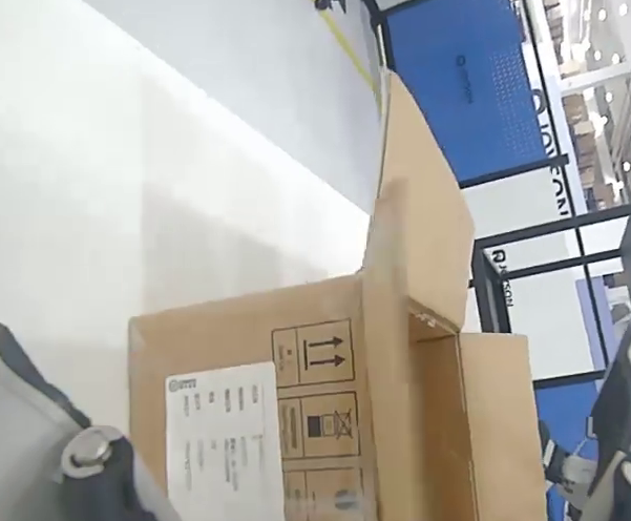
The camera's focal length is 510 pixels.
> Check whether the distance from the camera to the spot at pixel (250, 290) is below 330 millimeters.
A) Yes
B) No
B
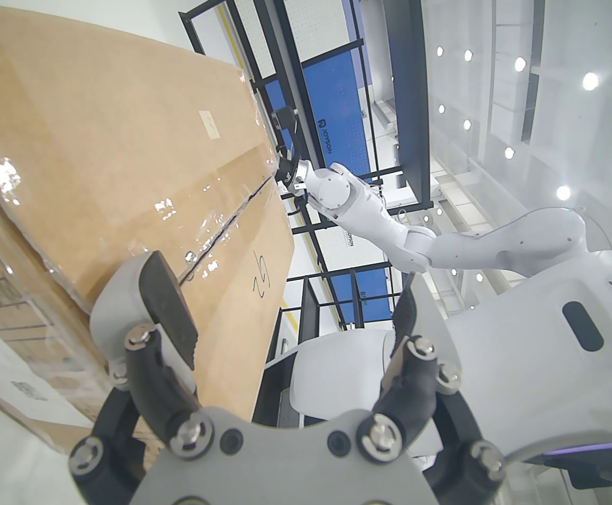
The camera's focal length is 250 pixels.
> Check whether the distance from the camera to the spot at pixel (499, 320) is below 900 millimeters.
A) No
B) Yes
B
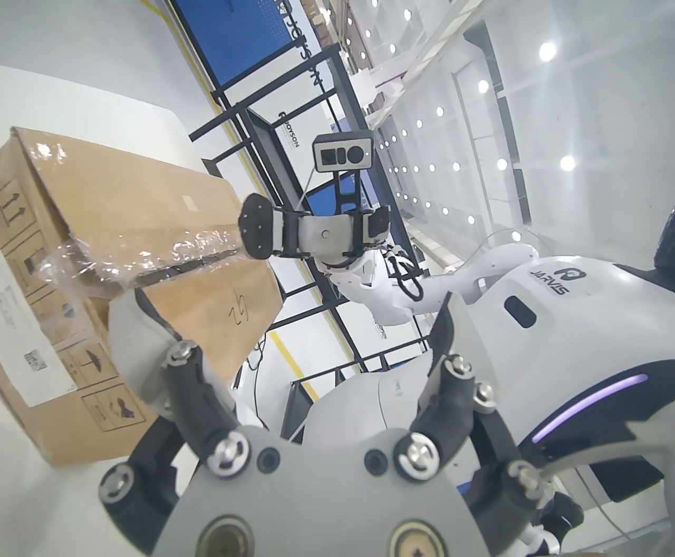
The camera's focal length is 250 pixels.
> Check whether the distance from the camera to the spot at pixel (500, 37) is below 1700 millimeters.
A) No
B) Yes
A
